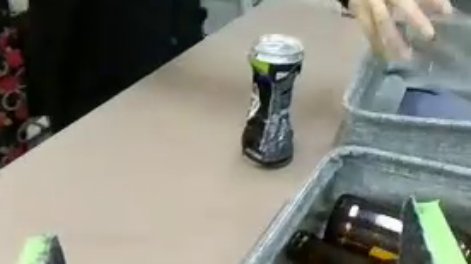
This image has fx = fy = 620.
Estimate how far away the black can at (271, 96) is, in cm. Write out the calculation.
True size ≈ 13.4 cm
Edge pixels: (264, 165), (278, 36)
Size in the image = √((278 − 264)² + (165 − 36)²) = 130 px
Depth = focal length × true size ÷ size in the image = 620 × 13.4 ÷ 130 = 63.9 cm
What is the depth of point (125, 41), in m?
0.94
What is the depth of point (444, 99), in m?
0.77
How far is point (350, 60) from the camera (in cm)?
90.8
